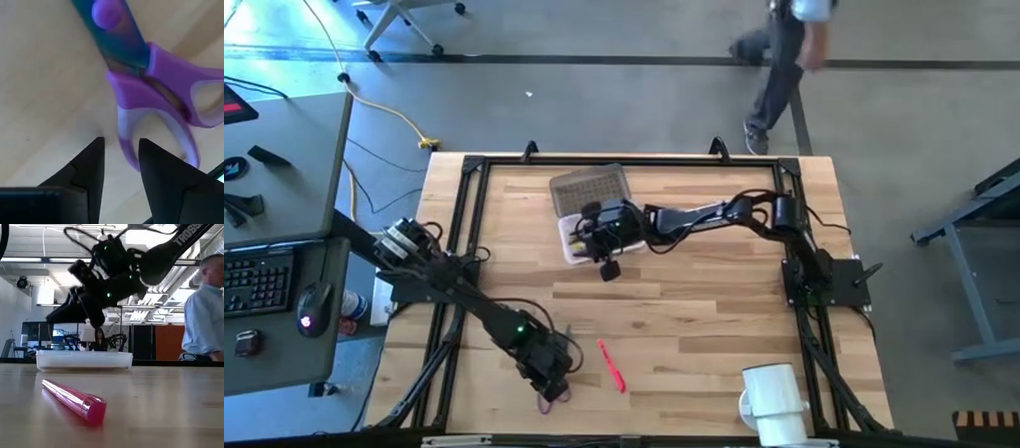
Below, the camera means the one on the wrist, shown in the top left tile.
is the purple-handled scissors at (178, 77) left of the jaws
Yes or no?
No
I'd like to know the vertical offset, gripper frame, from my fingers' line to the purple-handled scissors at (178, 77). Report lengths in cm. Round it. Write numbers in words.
Up by four centimetres
